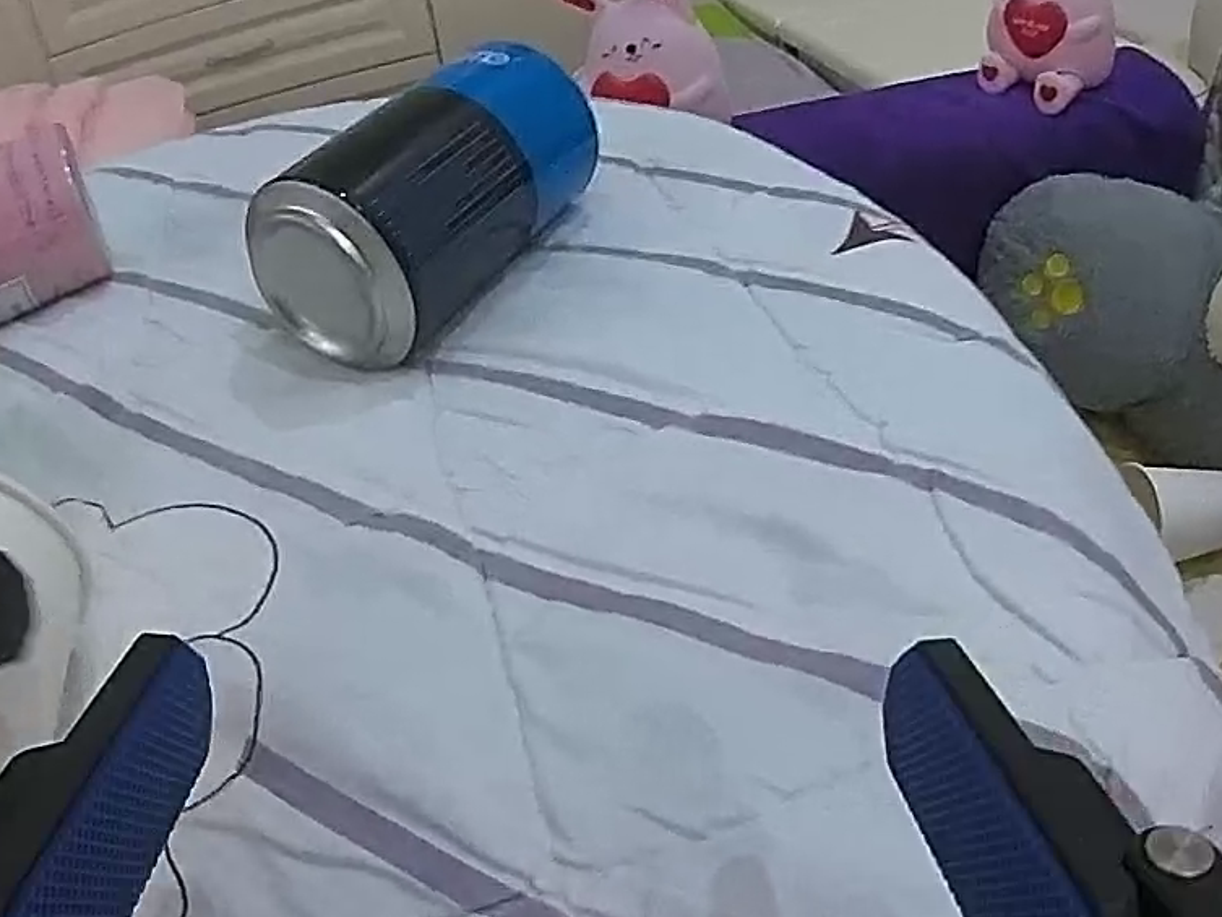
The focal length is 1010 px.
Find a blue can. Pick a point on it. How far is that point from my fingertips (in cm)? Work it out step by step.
Where the fingertips would meet: at (548, 667), depth ~ 12.9 cm
Blue can: at (375, 239), depth ~ 26.2 cm
Ahead = object depth - fingertip depth = 26.2 - 12.9 = 13.3 cm
Right of the fingertips ~ -4.5 cm
Down from the fingertips ~ -7.7 cm
Total distance = sqrt(ahead**2 + right**2 + down**2) = sqrt(13.3**2 + (-4.5)**2 + (-7.7)**2) = 16.0 cm
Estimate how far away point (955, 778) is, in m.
0.092
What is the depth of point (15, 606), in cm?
14.3
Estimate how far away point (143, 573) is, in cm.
23.5
